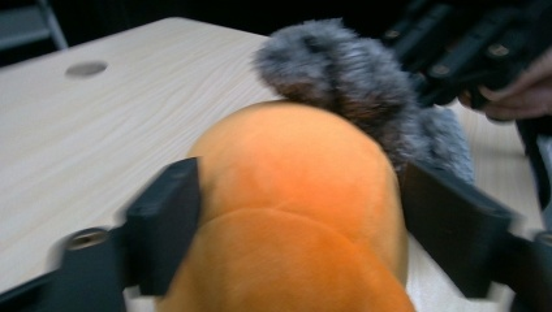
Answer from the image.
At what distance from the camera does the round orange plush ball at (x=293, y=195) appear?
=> Around 79 mm
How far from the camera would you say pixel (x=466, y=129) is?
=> Around 303 mm
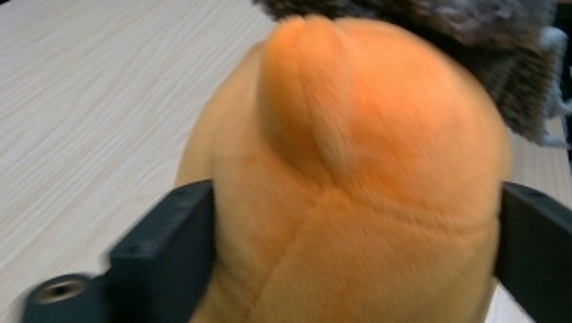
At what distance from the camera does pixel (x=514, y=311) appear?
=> Around 163 mm
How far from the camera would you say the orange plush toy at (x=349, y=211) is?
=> Around 73 mm
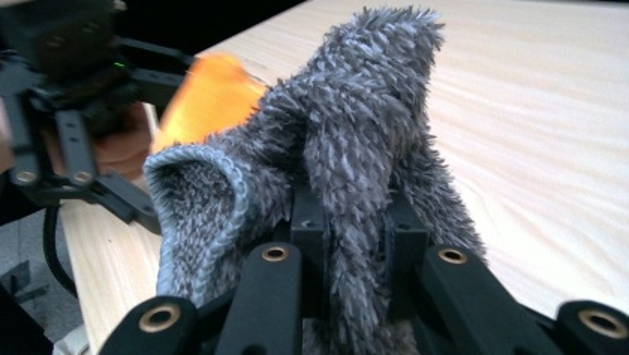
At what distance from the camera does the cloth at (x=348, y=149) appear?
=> Around 78 mm
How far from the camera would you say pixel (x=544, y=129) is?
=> Around 258 mm
